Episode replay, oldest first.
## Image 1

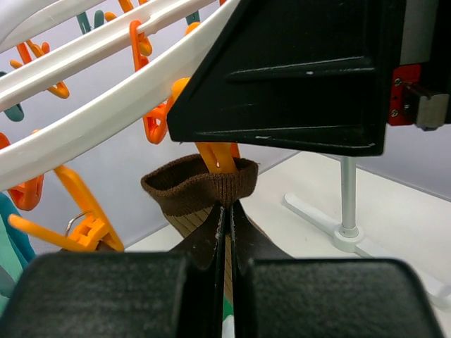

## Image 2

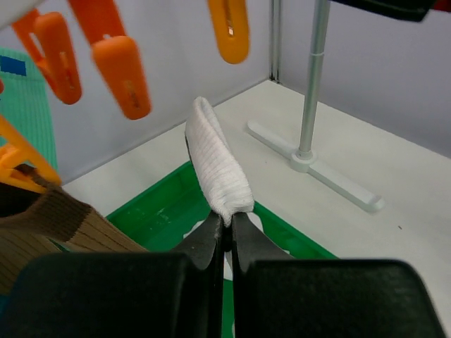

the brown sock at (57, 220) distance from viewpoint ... 13 cm
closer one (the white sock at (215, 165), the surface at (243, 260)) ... the surface at (243, 260)
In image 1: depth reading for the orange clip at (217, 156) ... 13 cm
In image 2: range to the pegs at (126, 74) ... 11 cm
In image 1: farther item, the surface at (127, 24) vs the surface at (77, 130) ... the surface at (127, 24)
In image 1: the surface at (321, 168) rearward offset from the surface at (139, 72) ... 69 cm
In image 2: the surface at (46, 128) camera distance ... 32 cm
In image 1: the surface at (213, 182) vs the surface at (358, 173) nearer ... the surface at (213, 182)
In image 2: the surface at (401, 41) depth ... 61 cm
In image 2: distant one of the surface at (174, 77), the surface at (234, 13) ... the surface at (174, 77)
